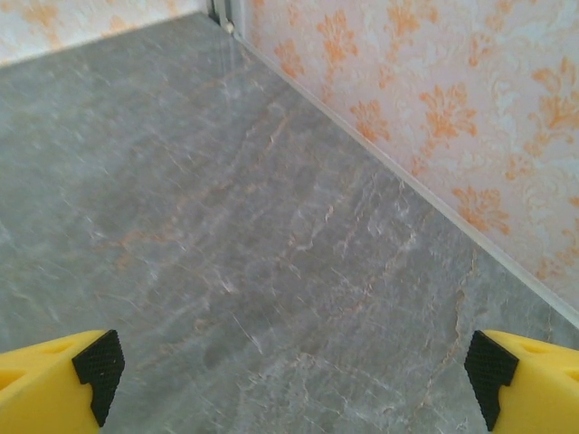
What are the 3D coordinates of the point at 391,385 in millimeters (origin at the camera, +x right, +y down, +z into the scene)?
(57, 100, 204)

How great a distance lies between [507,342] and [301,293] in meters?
0.160

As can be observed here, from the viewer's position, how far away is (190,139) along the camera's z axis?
30.8cm

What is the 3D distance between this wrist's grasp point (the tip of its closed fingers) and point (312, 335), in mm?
131

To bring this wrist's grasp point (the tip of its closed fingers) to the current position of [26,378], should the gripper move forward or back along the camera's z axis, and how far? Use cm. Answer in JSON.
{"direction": "back", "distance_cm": 2.7}

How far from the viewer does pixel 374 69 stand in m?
0.335

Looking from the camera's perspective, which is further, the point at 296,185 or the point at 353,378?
the point at 296,185

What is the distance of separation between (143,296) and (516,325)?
24.3cm

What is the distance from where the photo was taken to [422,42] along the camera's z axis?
0.281 m

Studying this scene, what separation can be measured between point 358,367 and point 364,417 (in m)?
0.026

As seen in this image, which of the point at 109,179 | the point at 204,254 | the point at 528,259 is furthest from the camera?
the point at 528,259

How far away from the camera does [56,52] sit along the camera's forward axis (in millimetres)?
369

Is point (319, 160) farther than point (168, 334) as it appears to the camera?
Yes

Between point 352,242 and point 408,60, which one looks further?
point 408,60

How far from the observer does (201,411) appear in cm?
19.0

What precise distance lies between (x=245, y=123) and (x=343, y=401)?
0.783ft

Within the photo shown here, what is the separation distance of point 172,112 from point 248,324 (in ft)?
0.697

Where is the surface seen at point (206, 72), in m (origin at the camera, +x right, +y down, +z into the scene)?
(-0.090, -0.147, 0.366)

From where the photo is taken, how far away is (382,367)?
0.687 feet

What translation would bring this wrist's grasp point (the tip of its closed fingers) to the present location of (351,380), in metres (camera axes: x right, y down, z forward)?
(0.033, 0.061, 0.111)

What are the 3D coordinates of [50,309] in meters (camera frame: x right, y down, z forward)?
(-0.150, 0.059, 0.216)

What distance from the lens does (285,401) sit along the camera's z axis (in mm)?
196

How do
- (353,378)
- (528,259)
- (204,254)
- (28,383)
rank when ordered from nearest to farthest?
(28,383) → (353,378) → (204,254) → (528,259)

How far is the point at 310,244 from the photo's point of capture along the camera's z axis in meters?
0.255

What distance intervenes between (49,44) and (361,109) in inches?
13.66

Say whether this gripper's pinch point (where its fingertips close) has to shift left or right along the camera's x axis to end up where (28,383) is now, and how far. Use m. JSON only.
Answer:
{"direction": "left", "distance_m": 0.049}

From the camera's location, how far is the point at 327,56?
378 millimetres
